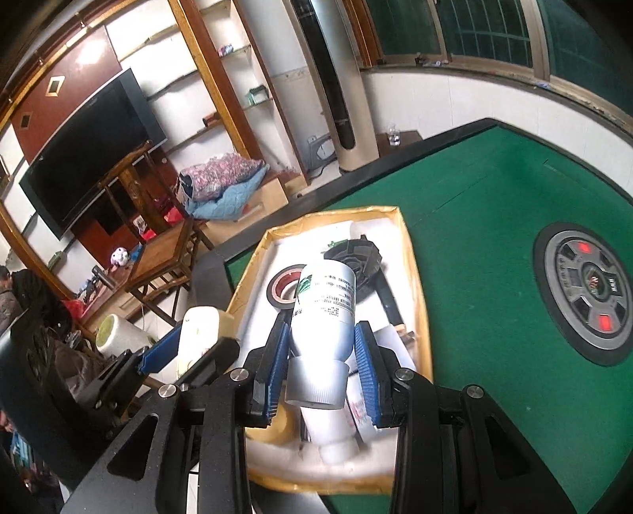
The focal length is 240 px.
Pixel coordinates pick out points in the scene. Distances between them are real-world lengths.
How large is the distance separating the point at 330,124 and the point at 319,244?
1.576 m

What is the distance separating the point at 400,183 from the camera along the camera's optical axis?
1.079ft

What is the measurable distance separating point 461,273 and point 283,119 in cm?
171.8

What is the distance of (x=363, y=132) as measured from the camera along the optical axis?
5.149ft

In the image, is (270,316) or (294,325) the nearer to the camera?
(294,325)

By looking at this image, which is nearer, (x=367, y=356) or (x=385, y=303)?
(x=367, y=356)

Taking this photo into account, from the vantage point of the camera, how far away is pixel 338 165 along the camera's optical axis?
191.0cm

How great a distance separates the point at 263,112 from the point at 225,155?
0.452m

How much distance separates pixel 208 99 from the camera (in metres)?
1.255

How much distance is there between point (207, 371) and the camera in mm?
129

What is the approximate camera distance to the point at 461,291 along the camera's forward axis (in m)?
0.195

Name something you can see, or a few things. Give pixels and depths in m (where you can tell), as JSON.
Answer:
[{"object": "case", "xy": [198, 336], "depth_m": 0.153}, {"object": "white bottle", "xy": [323, 312], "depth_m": 0.111}, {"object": "round grey hub", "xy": [590, 285]}, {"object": "green felt table", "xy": [495, 206], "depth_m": 0.247}, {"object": "tray", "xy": [408, 254], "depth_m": 0.207}]

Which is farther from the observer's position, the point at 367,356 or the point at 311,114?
the point at 311,114

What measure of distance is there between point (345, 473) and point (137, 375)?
0.163 meters

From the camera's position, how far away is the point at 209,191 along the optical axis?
1.260 m

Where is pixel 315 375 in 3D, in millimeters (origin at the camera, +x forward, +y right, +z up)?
(98, -1, -46)

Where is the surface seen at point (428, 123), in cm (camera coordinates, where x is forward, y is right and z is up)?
(117.5, 67.6, 88.7)

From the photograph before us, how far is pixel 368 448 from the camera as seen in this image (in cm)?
12.0
